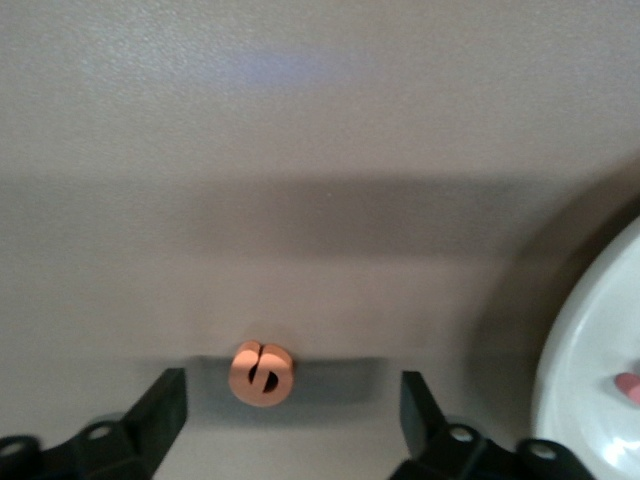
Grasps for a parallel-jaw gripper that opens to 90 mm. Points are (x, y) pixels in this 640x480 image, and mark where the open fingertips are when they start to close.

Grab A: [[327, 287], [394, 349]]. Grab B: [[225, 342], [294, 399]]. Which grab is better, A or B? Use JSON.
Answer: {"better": "B", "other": "misses"}

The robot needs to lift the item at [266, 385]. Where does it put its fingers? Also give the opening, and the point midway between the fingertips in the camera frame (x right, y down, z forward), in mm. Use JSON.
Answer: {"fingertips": [[206, 358], [320, 382]], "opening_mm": 48, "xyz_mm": [-24, 53, 158]}

